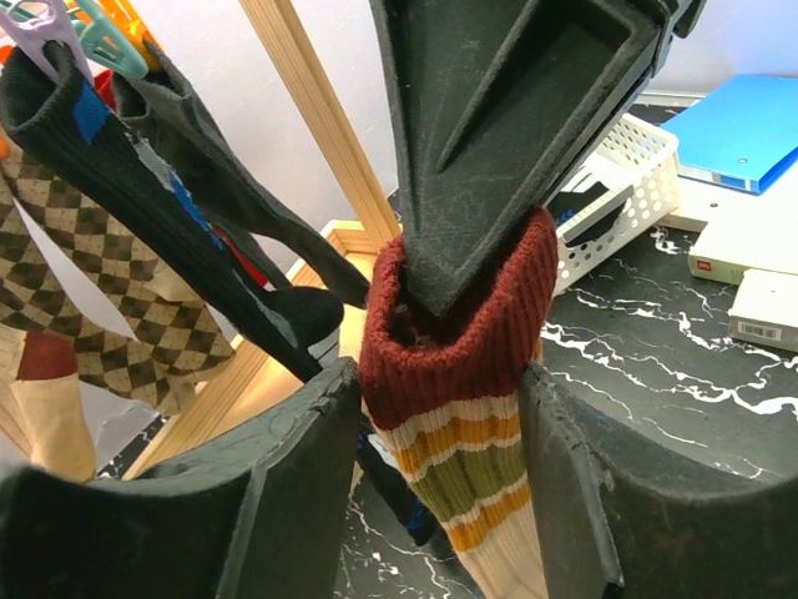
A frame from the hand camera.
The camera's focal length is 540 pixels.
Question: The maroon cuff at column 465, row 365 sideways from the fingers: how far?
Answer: 0.7 cm to the right

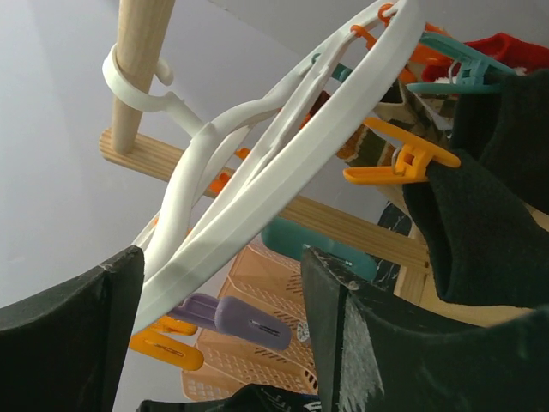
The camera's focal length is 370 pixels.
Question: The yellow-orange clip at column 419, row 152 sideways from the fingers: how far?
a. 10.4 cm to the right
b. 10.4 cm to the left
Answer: a

